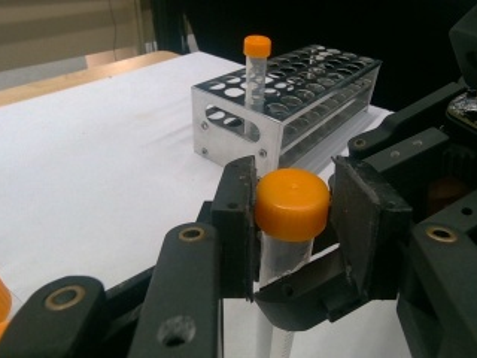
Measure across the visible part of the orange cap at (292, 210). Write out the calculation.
Actual size ≈ 2.2 cm
Edge pixels: (292, 169), (292, 240)
Size in the image = 240 - 169 = 71 px
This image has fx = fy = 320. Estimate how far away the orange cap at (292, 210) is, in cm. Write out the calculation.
Distance = focal length * actual size / size in the image = 320 * 2.2 / 71 = 9.9 cm
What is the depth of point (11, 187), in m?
0.28
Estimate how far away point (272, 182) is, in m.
0.10
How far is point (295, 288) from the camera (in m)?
0.10
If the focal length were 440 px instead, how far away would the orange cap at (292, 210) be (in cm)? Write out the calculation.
Distance = focal length * actual size / size in the image = 440 * 2.2 / 71 = 13.6 cm
